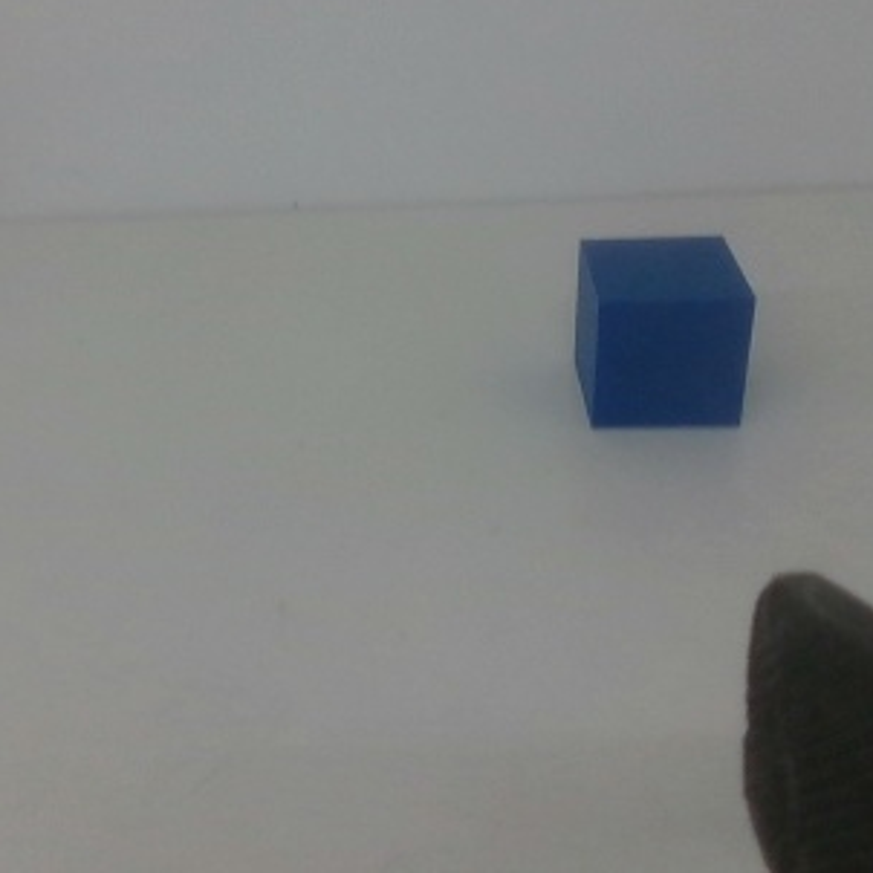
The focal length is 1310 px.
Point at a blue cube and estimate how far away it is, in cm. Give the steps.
Pixel: (663, 293)
Edges: (664, 238), (664, 426)
Size in the image = 426 - 238 = 188 px
Actual size ≈ 6.9 cm
Depth = focal length * actual size / size in the image = 1310 * 6.9 / 188 = 48.1 cm
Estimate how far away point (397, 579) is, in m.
0.40
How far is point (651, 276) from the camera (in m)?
0.45
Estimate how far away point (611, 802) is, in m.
0.32
